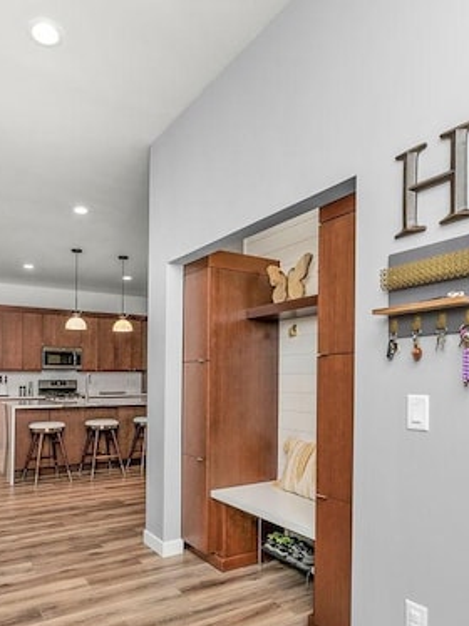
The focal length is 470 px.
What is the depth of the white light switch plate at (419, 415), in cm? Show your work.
Edge pixels: (418, 394), (417, 431)
Physical size ≈ 13.7 cm
Size in the image = √((418 - 417)² + (431 - 394)²) = 37 px
Distance = focal length × physical size / size in the image = 470 × 13.7 / 37 = 174.0 cm
